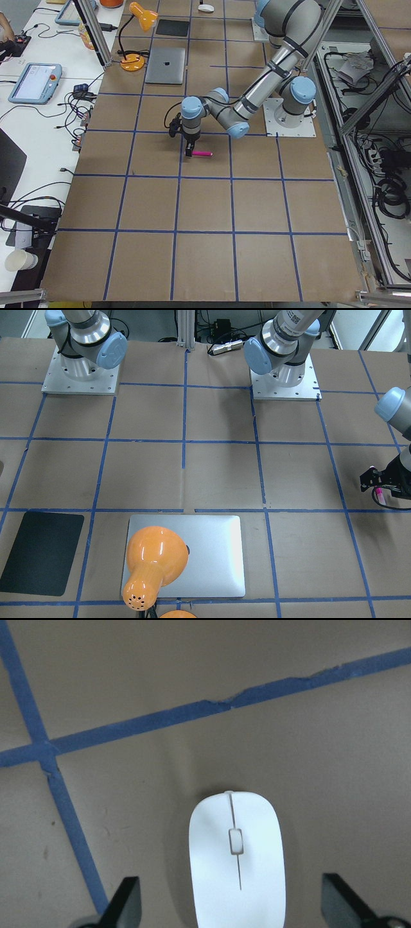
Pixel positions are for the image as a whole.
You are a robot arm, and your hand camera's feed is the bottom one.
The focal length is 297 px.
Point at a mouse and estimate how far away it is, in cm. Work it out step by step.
Pixel: (235, 869)
Endpoints: (190, 861), (283, 859)
Size in the image = √((283 - 190)² + (861 - 859)²) = 93 px
Real size ≈ 6.0 cm
Depth = focal length · real size / size in the image = 297 · 6.0 / 93 = 19.2 cm
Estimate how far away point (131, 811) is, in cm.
19.5
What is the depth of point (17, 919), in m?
0.20
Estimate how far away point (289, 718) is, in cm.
19.0
